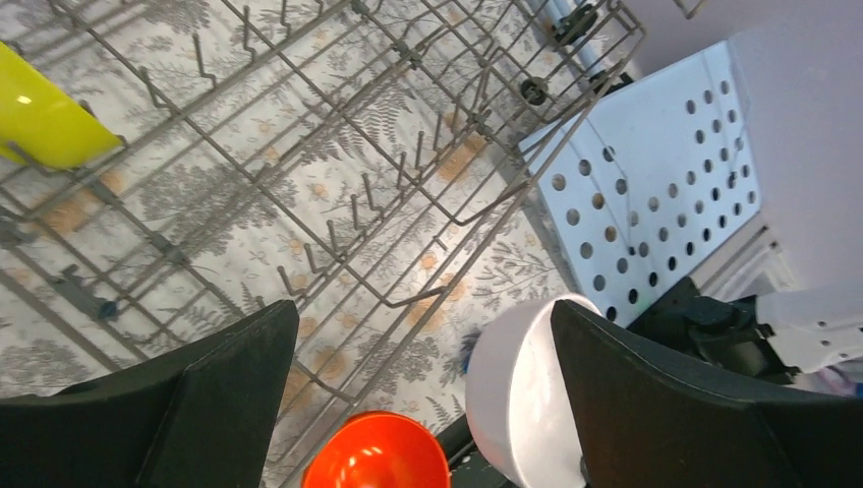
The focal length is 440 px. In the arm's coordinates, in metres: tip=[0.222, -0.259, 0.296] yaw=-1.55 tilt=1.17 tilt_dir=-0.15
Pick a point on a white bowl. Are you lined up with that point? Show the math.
White bowl: pixel (499, 416)
Where the gripper would land if lowered straight down: (314, 342)
Gap right in the image ≈ 0.060 m
Gap up in the image ≈ -0.044 m
Image right, in the arm's axes = (cos(yaw), sin(yaw)) = (cos(-1.55), sin(-1.55)) = (0.021, -1.000)
Image up, in the arm's axes = (-sin(yaw), cos(yaw)) = (1.000, 0.021)
Move = gap right × image right + gap up × image up = 0.060 × (0.021, -1.000) + (-0.044) × (1.000, 0.021) = (-0.043, -0.061) m
Target = tip + move = (0.222, -0.259) + (-0.043, -0.061) = (0.179, -0.320) m
Distance to move = √((-0.043)² + (-0.061)²) = 0.075 m
Lined up (within 0.02 m)? 0.075 ≥ 0.02, so no
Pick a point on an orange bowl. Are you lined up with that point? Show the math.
Orange bowl: pixel (382, 452)
Where the gripper would land if lowered straight down: (314, 342)
Gap right in the image ≈ 0.053 m
Gap up in the image ≈ -0.089 m
Image right, in the arm's axes = (cos(yaw), sin(yaw)) = (cos(-1.55), sin(-1.55)) = (0.021, -1.000)
Image up, in the arm's axes = (-sin(yaw), cos(yaw)) = (1.000, 0.021)
Move = gap right × image right + gap up × image up = 0.053 × (0.021, -1.000) + (-0.089) × (1.000, 0.021) = (-0.088, -0.055) m
Target = tip + move = (0.222, -0.259) + (-0.088, -0.055) = (0.134, -0.314) m
Distance to move = √((-0.088)² + (-0.055)²) = 0.104 m
Lined up (within 0.02 m)? 0.104 ≥ 0.02, so no
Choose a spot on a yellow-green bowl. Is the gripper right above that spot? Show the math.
Yellow-green bowl: pixel (46, 122)
Where the gripper would land if lowered straight down: (314, 342)
Gap right in the image ≈ -0.183 m
Gap up in the image ≈ 0.121 m
Image right, in the arm's axes = (cos(yaw), sin(yaw)) = (cos(-1.55), sin(-1.55)) = (0.021, -1.000)
Image up, in the arm's axes = (-sin(yaw), cos(yaw)) = (1.000, 0.021)
Move = gap right × image right + gap up × image up = -0.183 × (0.021, -1.000) + 0.121 × (1.000, 0.021) = (0.117, 0.186) m
Target = tip + move = (0.222, -0.259) + (0.117, 0.186) = (0.339, -0.073) m
Distance to move = √(0.117² + 0.186²) = 0.220 m
Lined up (within 0.02 m)? 0.220 ≥ 0.02, so no
